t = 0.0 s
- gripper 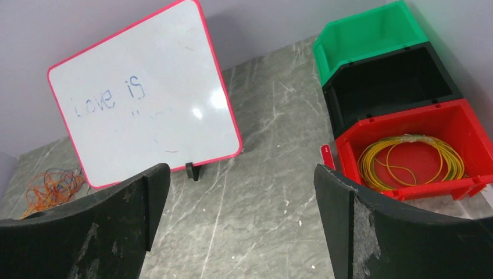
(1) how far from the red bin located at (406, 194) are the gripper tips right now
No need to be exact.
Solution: 269 millimetres away.
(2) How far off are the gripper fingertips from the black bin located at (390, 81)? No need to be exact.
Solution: Estimated at 442 millimetres.
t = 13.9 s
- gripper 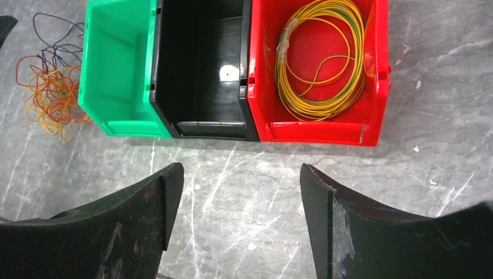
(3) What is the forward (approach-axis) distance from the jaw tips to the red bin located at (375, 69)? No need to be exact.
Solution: Estimated 95 millimetres.
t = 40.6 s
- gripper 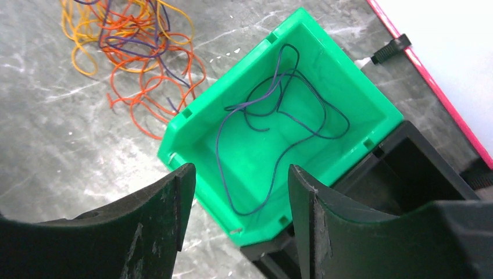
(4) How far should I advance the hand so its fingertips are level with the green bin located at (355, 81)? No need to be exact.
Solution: 78 millimetres more.
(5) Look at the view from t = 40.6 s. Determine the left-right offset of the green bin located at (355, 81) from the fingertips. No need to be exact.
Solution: 87 millimetres to the right or so.
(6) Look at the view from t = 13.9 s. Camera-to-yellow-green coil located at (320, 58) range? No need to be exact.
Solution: I'd say 295 millimetres.
